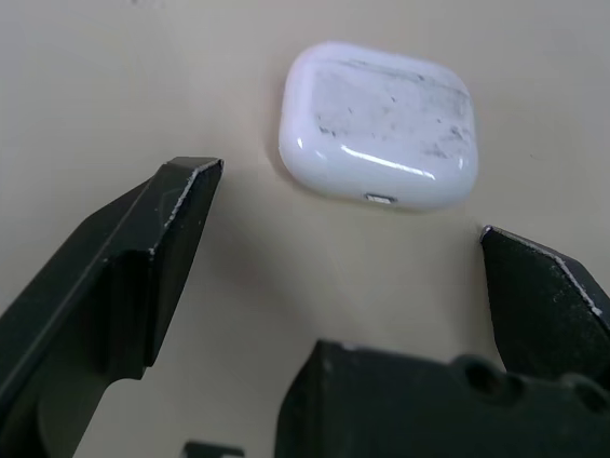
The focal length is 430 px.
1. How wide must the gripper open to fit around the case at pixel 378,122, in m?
0.045 m
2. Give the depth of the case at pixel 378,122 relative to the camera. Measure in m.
0.093 m
